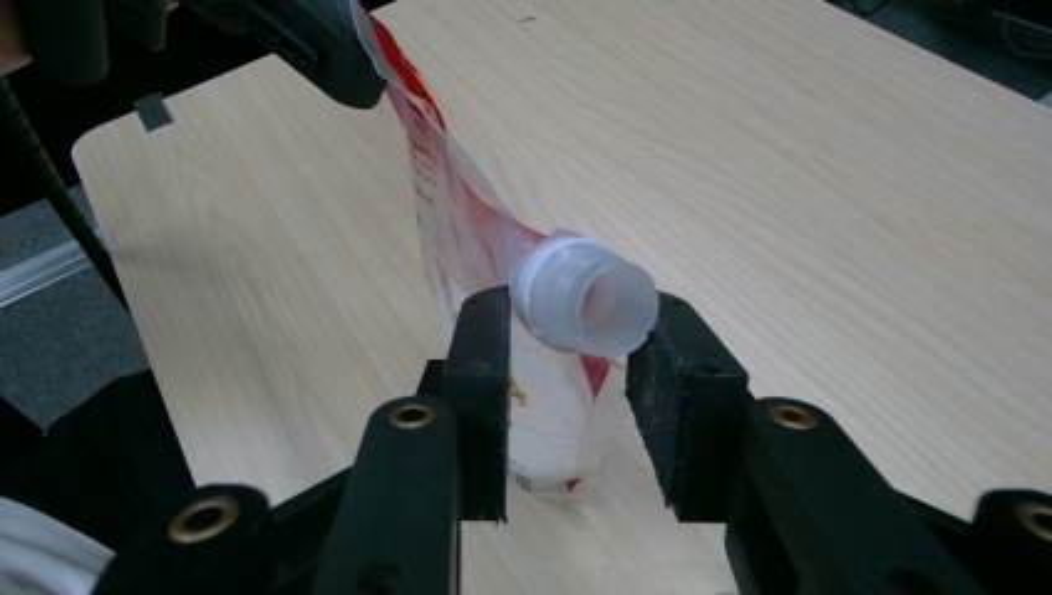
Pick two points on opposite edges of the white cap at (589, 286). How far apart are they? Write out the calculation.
Physical span ≈ 1.6 cm
Edges: (553, 346), (610, 252)
Apparent span = √((610 - 553)² + (346 - 252)²) = 110 px
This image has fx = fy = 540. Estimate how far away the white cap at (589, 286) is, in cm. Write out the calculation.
Depth = focal length · physical span / apparent span = 540 · 1.6 / 110 = 7.9 cm
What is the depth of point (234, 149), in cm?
41.1
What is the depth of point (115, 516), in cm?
33.5
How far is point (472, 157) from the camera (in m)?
0.392
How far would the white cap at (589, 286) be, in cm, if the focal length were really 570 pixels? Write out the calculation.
Depth = focal length · physical span / apparent span = 570 · 1.6 / 110 = 8.3 cm
